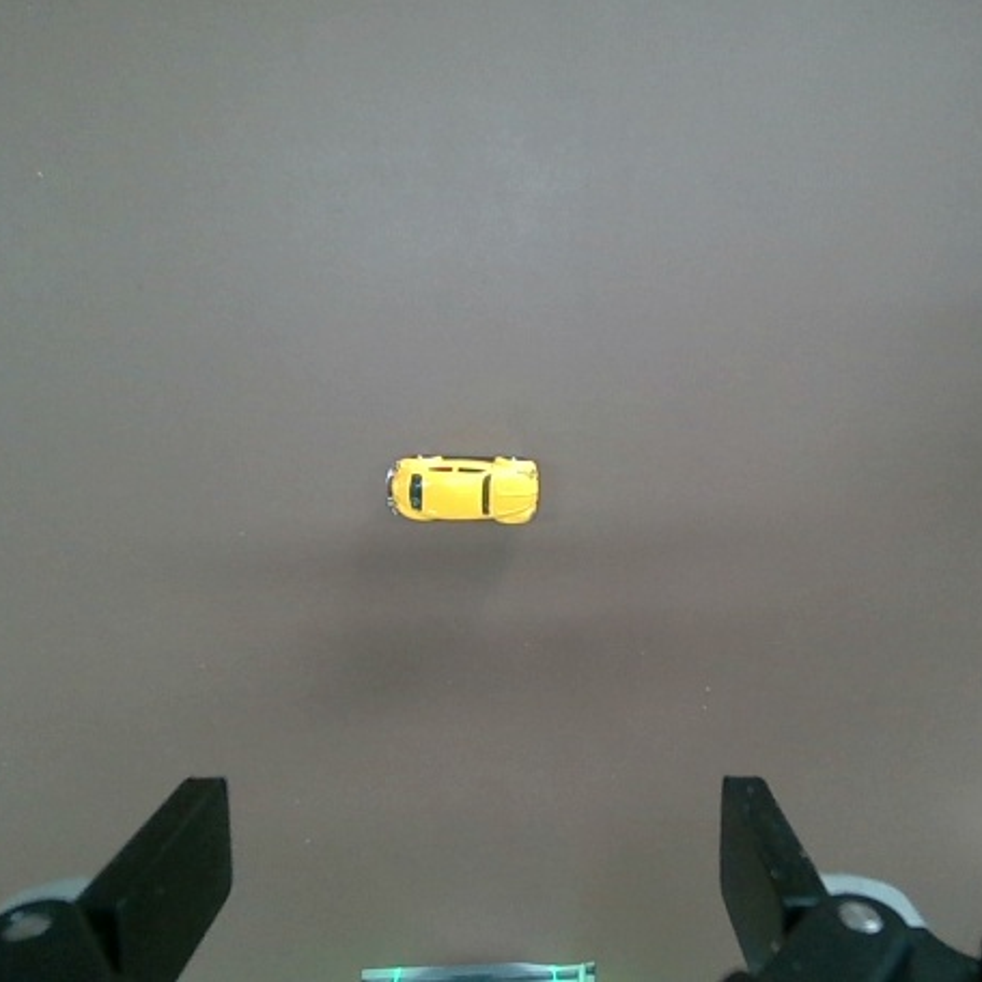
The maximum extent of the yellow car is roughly 10.7 cm.
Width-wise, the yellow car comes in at 4.5 cm.
